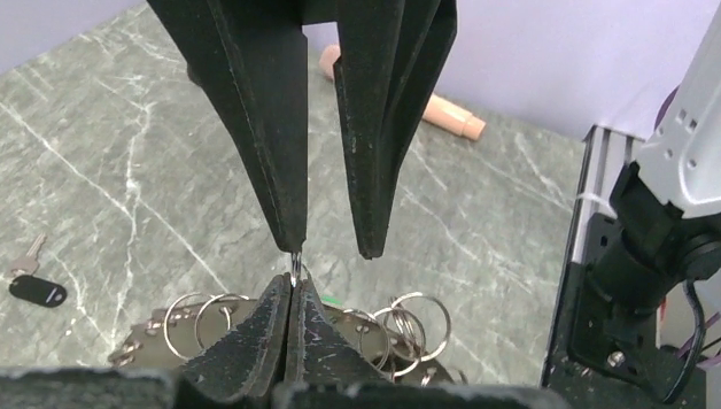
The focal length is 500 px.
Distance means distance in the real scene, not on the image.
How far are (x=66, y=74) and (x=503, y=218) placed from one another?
22.57 inches

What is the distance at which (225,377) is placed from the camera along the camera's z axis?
0.074 metres

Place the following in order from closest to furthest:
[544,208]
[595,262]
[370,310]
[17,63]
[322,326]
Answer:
[322,326] < [370,310] < [595,262] < [544,208] < [17,63]

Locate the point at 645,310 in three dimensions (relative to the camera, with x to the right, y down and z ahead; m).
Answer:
(0.257, 0.097, 0.466)

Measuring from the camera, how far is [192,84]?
0.646m

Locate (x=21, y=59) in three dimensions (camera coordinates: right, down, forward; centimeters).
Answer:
(-44.7, -19.2, 62.0)

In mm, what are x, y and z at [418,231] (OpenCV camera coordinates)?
(59, 28, 520)

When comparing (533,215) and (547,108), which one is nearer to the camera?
(533,215)

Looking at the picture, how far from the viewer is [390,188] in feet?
0.478

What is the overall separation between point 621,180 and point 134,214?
0.438 meters

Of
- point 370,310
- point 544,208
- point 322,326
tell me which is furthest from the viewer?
point 544,208

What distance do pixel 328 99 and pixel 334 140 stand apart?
0.089 meters

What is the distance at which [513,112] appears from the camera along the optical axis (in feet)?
2.434

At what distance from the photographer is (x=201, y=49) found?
0.119m

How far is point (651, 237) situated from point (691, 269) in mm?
36

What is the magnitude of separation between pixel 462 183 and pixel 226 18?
49.3 centimetres

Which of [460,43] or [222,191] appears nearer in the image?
[222,191]

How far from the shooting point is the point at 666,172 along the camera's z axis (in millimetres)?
372

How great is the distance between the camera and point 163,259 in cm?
44.2

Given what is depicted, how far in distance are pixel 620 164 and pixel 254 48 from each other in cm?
63.3

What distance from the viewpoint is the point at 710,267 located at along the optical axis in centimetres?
39.8

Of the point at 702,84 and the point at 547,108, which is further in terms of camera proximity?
the point at 547,108

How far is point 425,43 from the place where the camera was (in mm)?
154
